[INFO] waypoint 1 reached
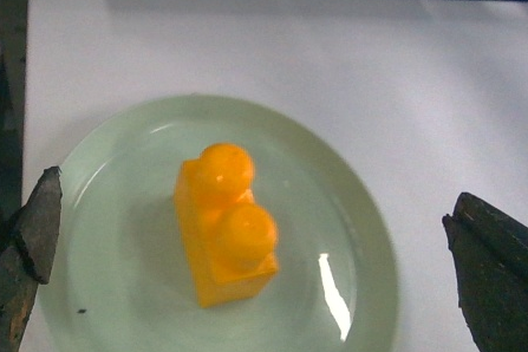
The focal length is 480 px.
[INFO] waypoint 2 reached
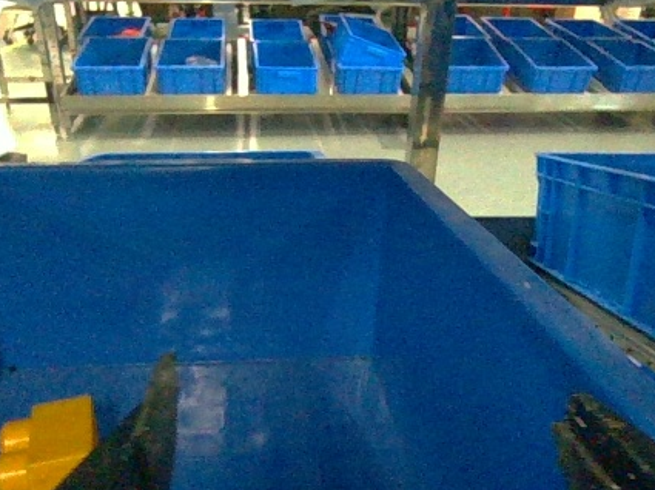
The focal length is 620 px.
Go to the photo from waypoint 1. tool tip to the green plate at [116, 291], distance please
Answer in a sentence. That's about 15.2 centimeters.
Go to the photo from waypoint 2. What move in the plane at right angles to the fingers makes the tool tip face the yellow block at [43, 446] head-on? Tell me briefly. 16.0 centimeters to the left and 19.6 centimeters down, roughly.
